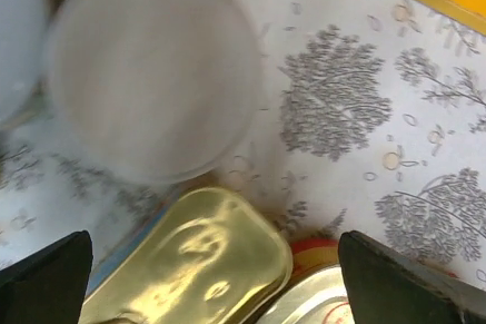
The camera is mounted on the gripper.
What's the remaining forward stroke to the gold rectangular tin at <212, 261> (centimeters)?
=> 0.8cm
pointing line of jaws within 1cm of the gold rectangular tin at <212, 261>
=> no
